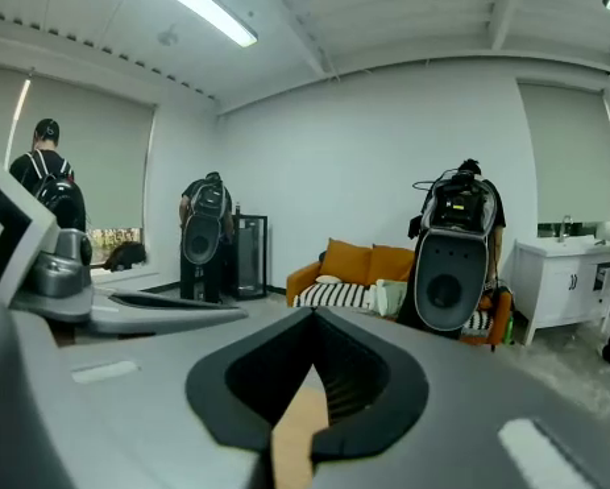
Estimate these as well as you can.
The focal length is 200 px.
Distance, the surface at x=293, y=208 to the surface at x=332, y=54?
A. 6.47 m
B. 3.46 m
C. 12.13 m
D. 1.84 m
D.
How far off is the surface at x=369, y=257 from whoever took this picture?
A. 1.07 m
B. 1.79 m
B.
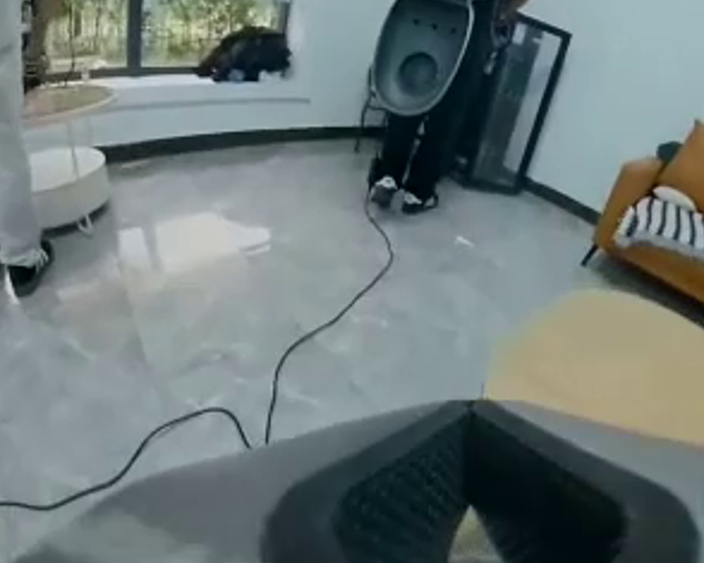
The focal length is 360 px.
Distance, the surface at x=185, y=252 to the surface at x=283, y=49?
A. 3.04 m
B. 0.32 m
C. 1.44 m
D. 0.68 m
C.
How far off is the surface at x=207, y=164 from whoever took this picture?
A. 0.88 m
B. 1.84 m
B.
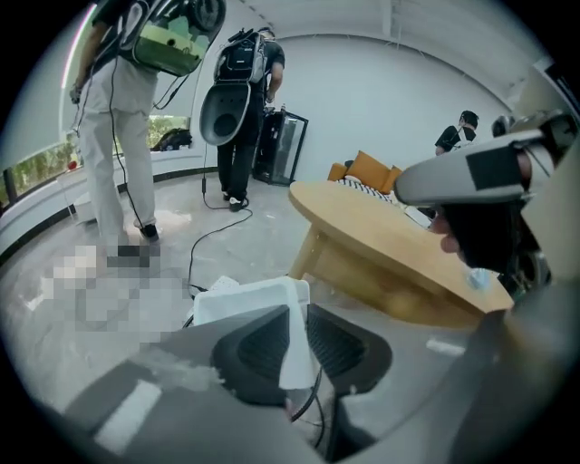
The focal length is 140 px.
Distance, the surface at x=296, y=188 to the surface at x=250, y=223?
A. 0.74 m
B. 1.17 m
A.
How far off is the surface at x=352, y=131 from whoever took this picture?
A. 0.84 m
B. 0.47 m
C. 2.68 m
D. 1.50 m
D.
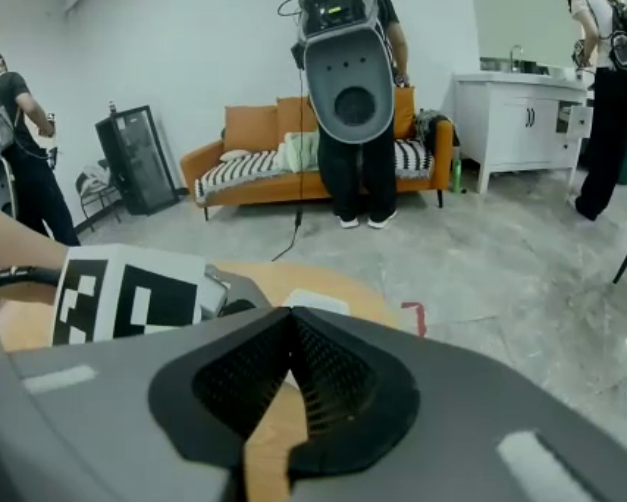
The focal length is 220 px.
Distance, the surface at x=190, y=197 to the surface at x=223, y=81?
A. 1.23 m
B. 2.46 m
C. 4.91 m
A.
How far off is the surface at x=248, y=178 from whoever took this picture?
A. 0.79 m
B. 1.95 m
C. 1.24 m
C.
